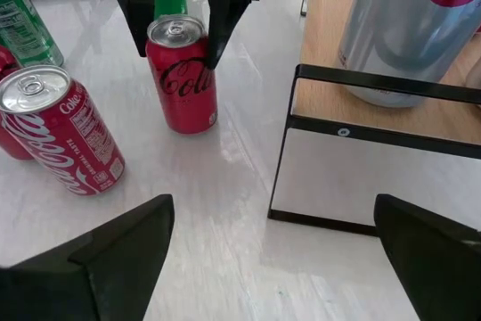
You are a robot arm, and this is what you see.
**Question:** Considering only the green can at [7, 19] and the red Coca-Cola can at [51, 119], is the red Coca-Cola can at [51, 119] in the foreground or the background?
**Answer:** the foreground

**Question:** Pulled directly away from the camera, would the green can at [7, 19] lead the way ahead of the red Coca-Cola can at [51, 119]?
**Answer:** yes

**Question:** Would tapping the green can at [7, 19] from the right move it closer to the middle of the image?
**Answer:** no

